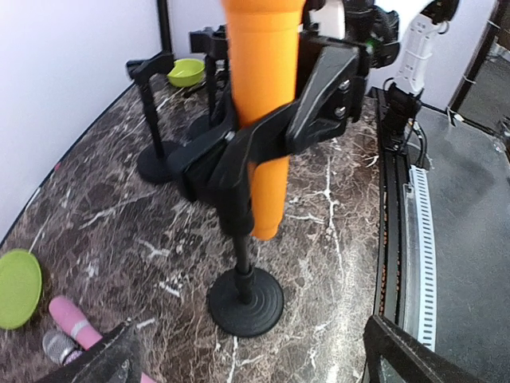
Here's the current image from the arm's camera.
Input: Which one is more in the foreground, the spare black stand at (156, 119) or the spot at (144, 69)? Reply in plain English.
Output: Of the spare black stand at (156, 119) and the spot at (144, 69), the shallower in depth is the spot at (144, 69).
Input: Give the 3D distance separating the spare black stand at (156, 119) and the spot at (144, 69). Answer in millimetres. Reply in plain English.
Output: Taking depth into account, the spare black stand at (156, 119) and the spot at (144, 69) are 108 millimetres apart.
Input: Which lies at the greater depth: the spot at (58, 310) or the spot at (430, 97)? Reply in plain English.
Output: In terms of distance to the camera, between the spot at (58, 310) and the spot at (430, 97) the larger belongs to the spot at (430, 97).
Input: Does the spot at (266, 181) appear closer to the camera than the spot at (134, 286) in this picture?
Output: Yes.
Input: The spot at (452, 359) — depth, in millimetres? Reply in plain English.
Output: The distance from the camera to the spot at (452, 359) is 309 millimetres.
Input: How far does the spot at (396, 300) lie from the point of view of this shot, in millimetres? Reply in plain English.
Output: Seen from the camera, the spot at (396, 300) lies at a depth of 389 millimetres.
